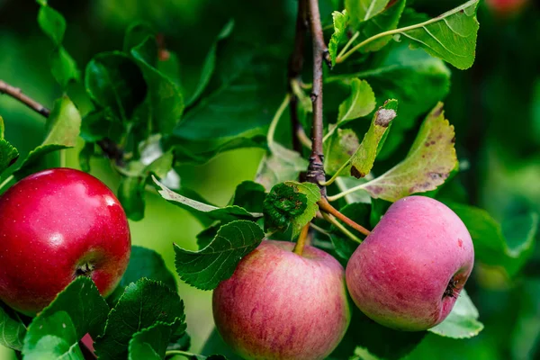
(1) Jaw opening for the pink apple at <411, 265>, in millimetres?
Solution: 65 millimetres.
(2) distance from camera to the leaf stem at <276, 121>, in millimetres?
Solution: 606 millimetres.
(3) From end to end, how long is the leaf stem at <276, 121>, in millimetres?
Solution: 35 millimetres.
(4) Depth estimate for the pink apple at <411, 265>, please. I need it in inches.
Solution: 18 inches.
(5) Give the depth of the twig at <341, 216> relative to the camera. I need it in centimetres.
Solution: 50 centimetres.
